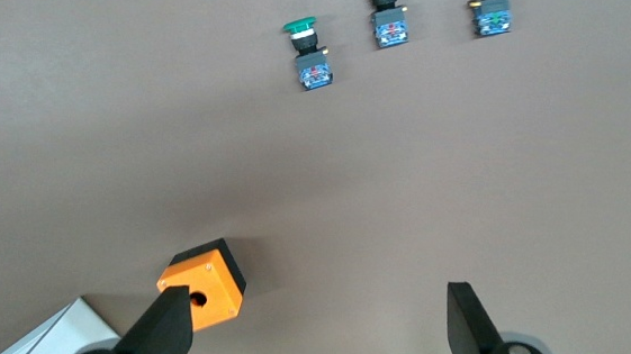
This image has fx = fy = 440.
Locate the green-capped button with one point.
(306, 53)
